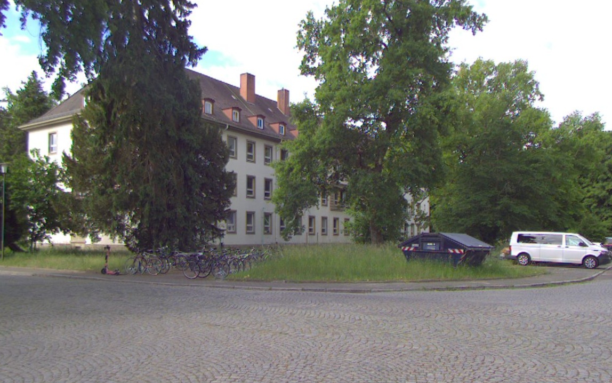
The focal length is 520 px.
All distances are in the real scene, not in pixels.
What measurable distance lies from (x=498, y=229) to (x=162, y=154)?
3342 cm

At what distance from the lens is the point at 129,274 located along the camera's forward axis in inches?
769

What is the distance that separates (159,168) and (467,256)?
52.5 ft

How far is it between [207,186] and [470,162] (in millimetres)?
24204

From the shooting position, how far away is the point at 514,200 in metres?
48.3

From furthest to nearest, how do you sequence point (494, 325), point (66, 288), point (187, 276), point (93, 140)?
point (93, 140)
point (187, 276)
point (66, 288)
point (494, 325)

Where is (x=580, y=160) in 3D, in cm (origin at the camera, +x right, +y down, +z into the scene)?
(2819, -293, 5639)

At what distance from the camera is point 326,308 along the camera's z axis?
10.1 meters

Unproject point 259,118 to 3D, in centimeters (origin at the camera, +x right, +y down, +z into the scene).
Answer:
(-507, -758, 5716)

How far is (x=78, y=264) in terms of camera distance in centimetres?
2361

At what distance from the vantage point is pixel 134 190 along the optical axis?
90.0ft

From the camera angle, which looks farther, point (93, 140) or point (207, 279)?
point (93, 140)

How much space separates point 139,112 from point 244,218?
26.0m

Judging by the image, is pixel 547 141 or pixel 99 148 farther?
pixel 547 141

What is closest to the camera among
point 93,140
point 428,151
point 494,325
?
point 494,325

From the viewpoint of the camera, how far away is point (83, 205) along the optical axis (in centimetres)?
2765

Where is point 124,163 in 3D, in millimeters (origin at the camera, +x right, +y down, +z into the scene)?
(-9677, -1438, 27506)

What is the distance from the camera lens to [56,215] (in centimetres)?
2943

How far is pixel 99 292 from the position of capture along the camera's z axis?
12914 mm

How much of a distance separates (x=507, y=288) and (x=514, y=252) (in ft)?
61.6

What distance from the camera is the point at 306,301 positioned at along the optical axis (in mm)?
11106

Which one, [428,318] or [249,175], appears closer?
[428,318]

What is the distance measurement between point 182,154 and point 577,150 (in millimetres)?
47422
